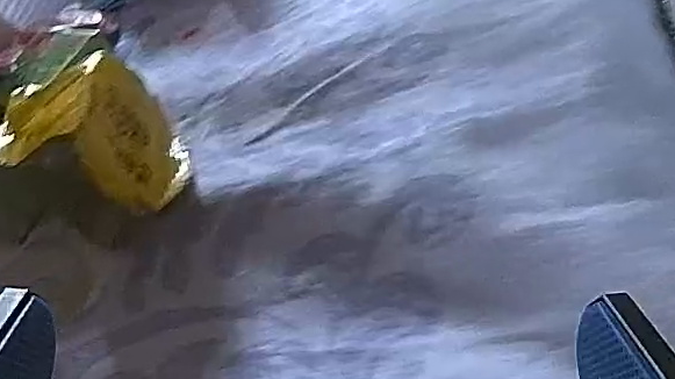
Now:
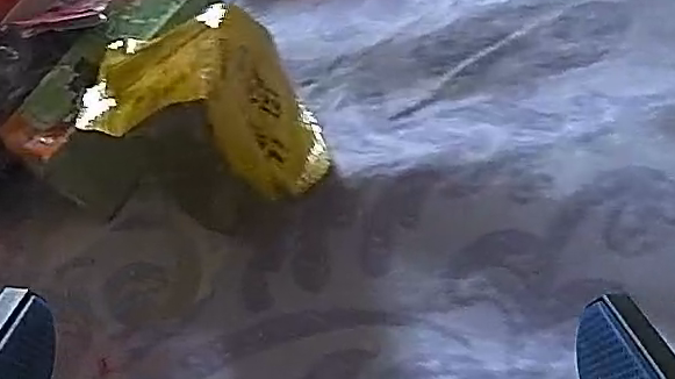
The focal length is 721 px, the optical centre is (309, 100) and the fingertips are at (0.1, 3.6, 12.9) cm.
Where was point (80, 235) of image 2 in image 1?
out of view
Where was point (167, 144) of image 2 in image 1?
[61, 174]
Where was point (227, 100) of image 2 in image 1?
[93, 132]
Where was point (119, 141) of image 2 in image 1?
[14, 171]
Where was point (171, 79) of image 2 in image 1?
[52, 117]
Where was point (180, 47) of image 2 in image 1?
[63, 90]
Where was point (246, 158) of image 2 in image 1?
[113, 181]
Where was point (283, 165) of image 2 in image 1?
[148, 185]
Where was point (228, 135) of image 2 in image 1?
[95, 161]
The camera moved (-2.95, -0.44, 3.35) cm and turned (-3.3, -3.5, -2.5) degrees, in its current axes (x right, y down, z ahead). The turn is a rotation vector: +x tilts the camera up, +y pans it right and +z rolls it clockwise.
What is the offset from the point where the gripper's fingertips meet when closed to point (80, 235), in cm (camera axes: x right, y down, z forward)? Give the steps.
In image 1: out of view, so can't triangulate
Depth by eye ≈ 22.6 cm
Right of the camera ≈ -7.5 cm
Down from the camera ≈ 4.5 cm
Offset = (right, down, depth) − fingertips = (-7.5, 4.5, 22.6) − (0.1, 3.6, 12.9) = (-7.6, 0.9, 9.7) cm
If I closed now, would that point be between the fingertips? no
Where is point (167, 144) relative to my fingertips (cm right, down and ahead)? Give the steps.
In image 1: (61, 174)
Lens distortion: too large to triangulate
Depth by eye ≈ 19.0 cm
Right of the camera = (x − centre x) × depth / focal length = (167 − 309) × 19.0 / 721 = -3.7 cm
Down from the camera = (y − centre y) × depth / focal length = (144 − 100) × 19.0 / 721 = 1.2 cm
Offset = (right, down, depth) − fingertips = (-3.7, 1.2, 19.0) − (0.1, 3.6, 12.9) = (-3.8, -2.4, 6.1) cm
If I closed now, would that point be between the fingertips? no
